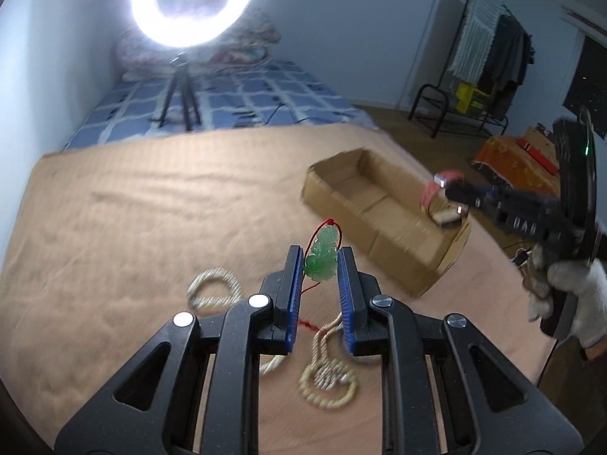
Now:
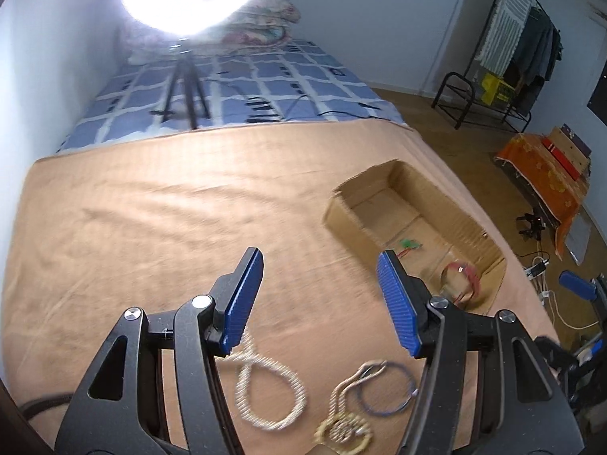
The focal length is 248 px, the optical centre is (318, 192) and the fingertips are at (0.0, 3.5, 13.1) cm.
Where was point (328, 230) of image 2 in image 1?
[305, 205]
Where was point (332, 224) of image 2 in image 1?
[308, 198]
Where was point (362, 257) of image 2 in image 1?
[334, 220]
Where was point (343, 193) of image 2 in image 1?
[315, 169]
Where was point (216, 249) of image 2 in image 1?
[209, 219]
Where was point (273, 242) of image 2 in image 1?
[258, 214]
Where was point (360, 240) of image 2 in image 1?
[331, 205]
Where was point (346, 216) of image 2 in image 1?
[318, 185]
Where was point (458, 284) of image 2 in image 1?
[425, 250]
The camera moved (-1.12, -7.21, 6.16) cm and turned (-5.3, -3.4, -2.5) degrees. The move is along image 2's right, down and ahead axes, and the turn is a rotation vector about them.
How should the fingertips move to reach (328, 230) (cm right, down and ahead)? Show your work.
Same point in image 1: (305, 205)
Lens distortion: small
Without the rotation = (305, 205) rotated by (5.3, 3.4, 2.5) degrees = (320, 182)
Shift in y = 182 − 230 = -48 px
Pixels from centre = 182 − 192 = -10 px
Depth = (focal length × move down − pixels from centre × move ahead) / shift = (248 × (-7.21) − (-10) × 6.16) / (-48) = (-1788.08 − (-61.6)) / (-48) = -1726.48 / (-48) = 36.0 cm
Right of the camera = (x − centre x) × depth / focal length = (328 − 318) × 36.0 / 248 = 1.5 cm
Down from the camera = (y − centre y) × depth / focal length = (230 − 192) × 36.0 / 248 = 5.5 cm
From the fingertips = (right, down, depth) − fingertips = (1.5, 5.5, 36.0) − (0.0, 3.5, 13.1) = (1.5, 2.0, 22.9) cm
Would the fingertips close on that exact spot? no
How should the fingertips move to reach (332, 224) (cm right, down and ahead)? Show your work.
Same point in image 1: (308, 198)
Lens distortion: small
Without the rotation = (308, 198) rotated by (5.3, 3.4, 2.5) degrees = (323, 175)
Shift in y = 175 − 224 = -49 px
Pixels from centre = 175 − 192 = -17 px
Depth = (focal length × move down − pixels from centre × move ahead) / shift = (248 × (-7.21) − (-17) × 6.16) / (-49) = (-1788.08 − (-104.72)) / (-49) = -1683.36 / (-49) = 34.4 cm
Right of the camera = (x − centre x) × depth / focal length = (332 − 318) × 34.4 / 248 = 1.9 cm
Down from the camera = (y − centre y) × depth / focal length = (224 − 192) × 34.4 / 248 = 4.4 cm
From the fingertips = (right, down, depth) − fingertips = (1.9, 4.4, 34.4) − (0.0, 3.5, 13.1) = (1.9, 0.9, 21.3) cm
Would the fingertips close on that exact spot? no
